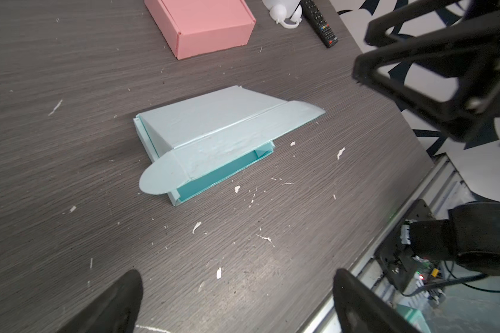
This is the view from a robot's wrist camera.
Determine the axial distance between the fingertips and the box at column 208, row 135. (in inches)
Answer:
4.1 in
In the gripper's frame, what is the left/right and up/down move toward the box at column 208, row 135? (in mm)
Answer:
left by 21 mm / up by 36 mm
